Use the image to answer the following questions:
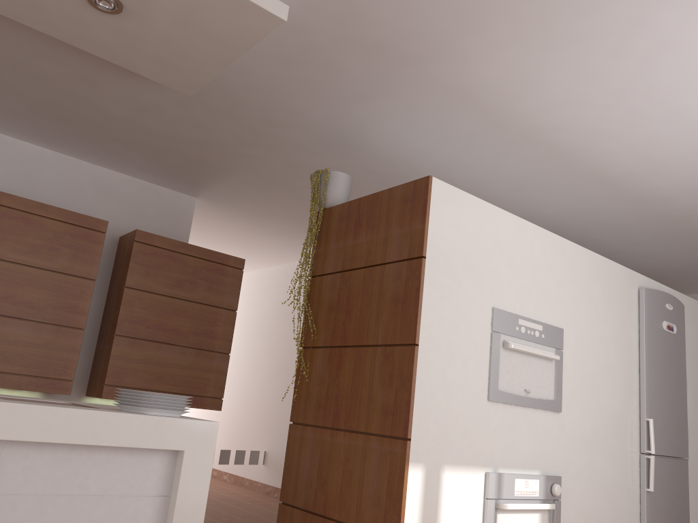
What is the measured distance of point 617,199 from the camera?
13.5 ft

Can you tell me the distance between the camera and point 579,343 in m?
3.46

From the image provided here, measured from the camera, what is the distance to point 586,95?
2941 mm

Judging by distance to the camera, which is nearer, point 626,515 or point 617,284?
point 626,515

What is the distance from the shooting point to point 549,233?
341 centimetres

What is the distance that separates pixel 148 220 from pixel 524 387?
3.18 m

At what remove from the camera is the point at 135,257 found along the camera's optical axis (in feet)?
14.2

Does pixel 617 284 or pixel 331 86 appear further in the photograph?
pixel 617 284

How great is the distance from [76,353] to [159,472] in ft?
7.79

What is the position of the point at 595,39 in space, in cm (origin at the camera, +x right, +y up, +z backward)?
(103, 93, -253)

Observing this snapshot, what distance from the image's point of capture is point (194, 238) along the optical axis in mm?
6385

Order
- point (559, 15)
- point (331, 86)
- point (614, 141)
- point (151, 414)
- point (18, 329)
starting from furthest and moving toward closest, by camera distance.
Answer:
point (18, 329), point (614, 141), point (331, 86), point (559, 15), point (151, 414)

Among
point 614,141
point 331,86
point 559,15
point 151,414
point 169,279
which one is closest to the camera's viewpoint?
point 151,414

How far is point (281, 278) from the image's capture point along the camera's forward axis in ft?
23.0

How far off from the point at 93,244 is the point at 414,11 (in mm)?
2774

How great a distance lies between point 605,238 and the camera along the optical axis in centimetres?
494

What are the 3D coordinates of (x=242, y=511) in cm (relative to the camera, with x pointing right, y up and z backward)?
(-90, -210, -509)

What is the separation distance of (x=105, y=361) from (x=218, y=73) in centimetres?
232

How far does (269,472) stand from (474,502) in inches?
155

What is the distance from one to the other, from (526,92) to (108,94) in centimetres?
232

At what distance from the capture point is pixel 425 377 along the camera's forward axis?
265cm

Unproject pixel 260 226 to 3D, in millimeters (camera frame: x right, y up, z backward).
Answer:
(-829, 330, -5680)

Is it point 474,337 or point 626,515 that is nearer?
point 474,337
